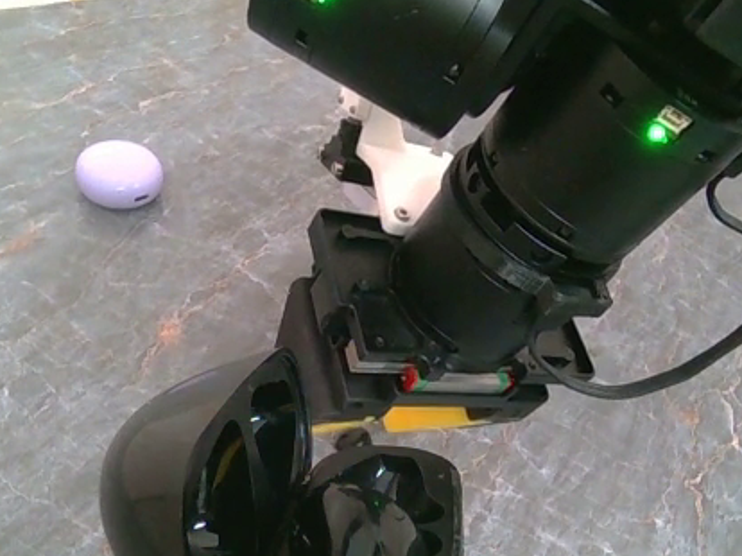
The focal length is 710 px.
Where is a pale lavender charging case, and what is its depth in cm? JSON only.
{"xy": [115, 171], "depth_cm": 40.0}
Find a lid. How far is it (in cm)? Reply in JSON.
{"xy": [207, 467], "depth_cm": 7.0}
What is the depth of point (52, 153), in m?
0.430
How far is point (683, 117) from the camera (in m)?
0.159
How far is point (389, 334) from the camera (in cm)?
22.9
